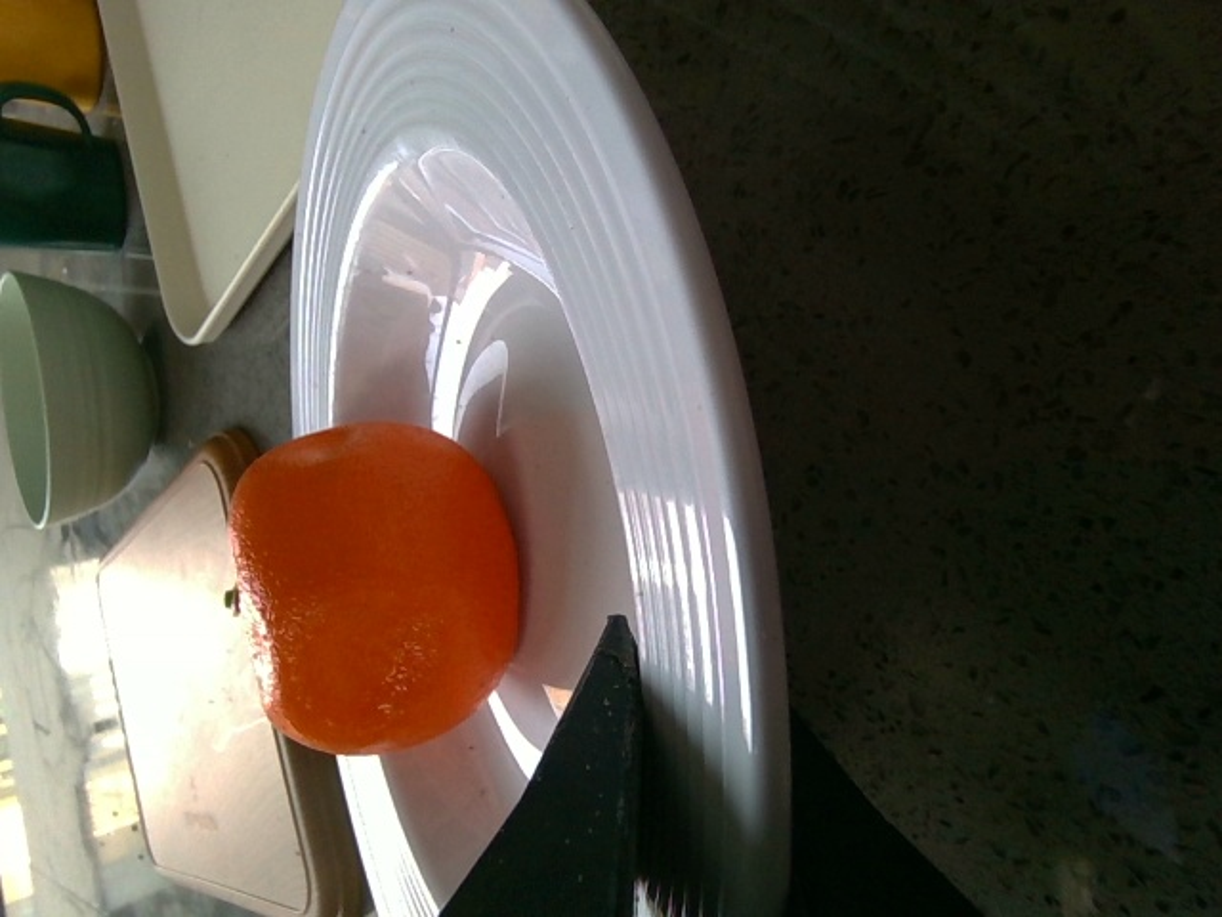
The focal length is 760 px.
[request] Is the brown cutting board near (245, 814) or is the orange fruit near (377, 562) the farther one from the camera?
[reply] The brown cutting board.
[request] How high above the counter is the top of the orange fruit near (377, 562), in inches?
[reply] It reaches 3 inches.
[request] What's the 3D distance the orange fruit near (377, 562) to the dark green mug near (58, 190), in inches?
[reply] Around 17 inches.
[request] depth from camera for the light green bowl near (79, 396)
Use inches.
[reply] 15 inches.
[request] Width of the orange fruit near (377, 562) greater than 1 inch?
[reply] yes
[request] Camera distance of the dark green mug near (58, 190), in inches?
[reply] The depth is 17 inches.
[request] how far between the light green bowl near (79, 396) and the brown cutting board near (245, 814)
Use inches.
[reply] Around 9 inches.
